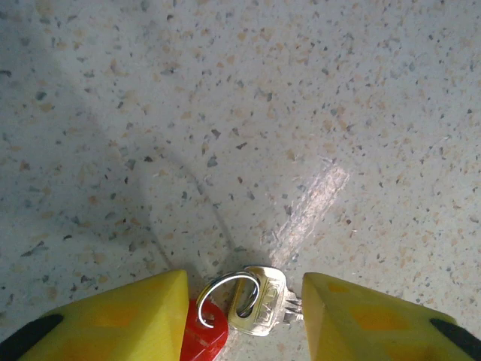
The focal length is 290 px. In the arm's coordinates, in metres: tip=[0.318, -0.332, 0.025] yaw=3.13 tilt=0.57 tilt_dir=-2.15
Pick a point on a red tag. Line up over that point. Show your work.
Red tag: pixel (203, 344)
Spot straight below the gripper: (234, 276)
Offset right in the picture ≈ -0.011 m
Offset up in the picture ≈ -0.021 m
Picture right, in the arm's axes = (cos(yaw), sin(yaw)) = (cos(3.13), sin(3.13)) = (-1.000, 0.012)
Picture up, in the arm's axes = (-sin(yaw), cos(yaw)) = (-0.012, -1.000)
Move = offset right · picture right + offset up · picture up = -0.011 · (-1.000, 0.012) + (-0.021) · (-0.012, -1.000) = (0.011, 0.021) m
Target = tip + move = (0.318, -0.332) + (0.011, 0.021) = (0.329, -0.311) m
Distance to move = √(0.011² + 0.021²) = 0.024 m
Lined up before moving (within 0.02 m)? 0.024 ≥ 0.02, so no
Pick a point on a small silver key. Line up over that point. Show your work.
Small silver key: pixel (278, 304)
Spot straight below the gripper: (234, 276)
Offset right in the picture ≈ 0.018 m
Offset up in the picture ≈ -0.012 m
Picture right, in the arm's axes = (cos(yaw), sin(yaw)) = (cos(3.13), sin(3.13)) = (-1.000, 0.012)
Picture up, in the arm's axes = (-sin(yaw), cos(yaw)) = (-0.012, -1.000)
Move = offset right · picture right + offset up · picture up = 0.018 · (-1.000, 0.012) + (-0.012) · (-0.012, -1.000) = (-0.018, 0.012) m
Target = tip + move = (0.318, -0.332) + (-0.018, 0.012) = (0.300, -0.320) m
Distance to move = √((-0.018)² + 0.012²) = 0.022 m
Lined up before moving (within 0.02 m)? 0.022 ≥ 0.02, so no
